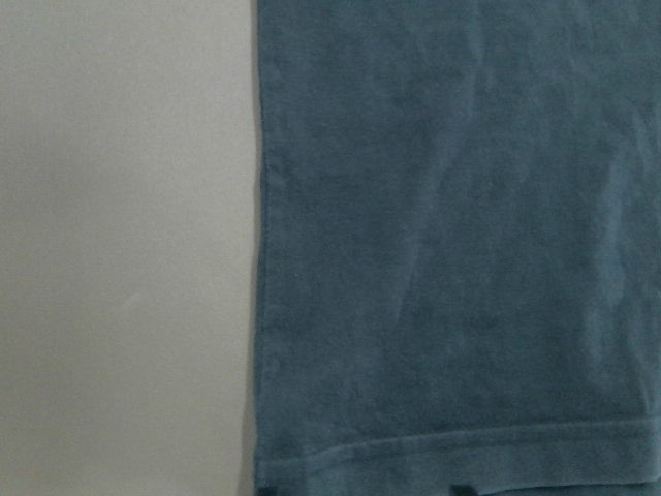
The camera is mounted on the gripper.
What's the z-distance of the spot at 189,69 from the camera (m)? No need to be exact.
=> Roughly 0.19m.
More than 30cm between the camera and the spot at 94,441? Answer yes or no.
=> No.
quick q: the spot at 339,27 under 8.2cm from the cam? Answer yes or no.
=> No.
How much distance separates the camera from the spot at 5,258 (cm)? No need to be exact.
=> Roughly 16cm.
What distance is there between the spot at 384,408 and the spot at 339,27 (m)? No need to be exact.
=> Roughly 0.16m.
